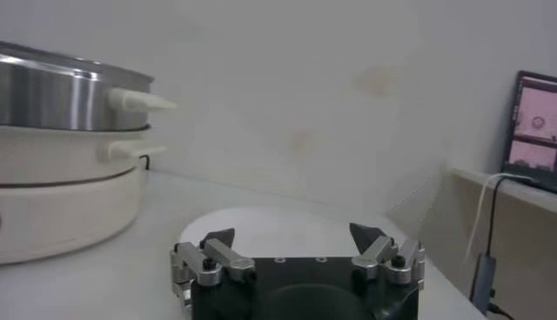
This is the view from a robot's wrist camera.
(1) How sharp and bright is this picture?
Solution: Slightly soft, with dull, even lighting
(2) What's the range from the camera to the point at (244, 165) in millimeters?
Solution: around 726 mm
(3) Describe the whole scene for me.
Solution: A dark gripper with metal-jointed fingers is at the bottom of the view, in front of a round white object on a pale table. A stacked cream and metal cooking pot stands on the left, and a screen with pinkish images sits on a ledge to the right. The wall behind is plain and pale with a few faint stains.
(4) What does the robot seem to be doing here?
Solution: The open gripper is held near a round white object on the table, perhaps about to work around it.
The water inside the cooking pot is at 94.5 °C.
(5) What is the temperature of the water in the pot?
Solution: 94.5 °C
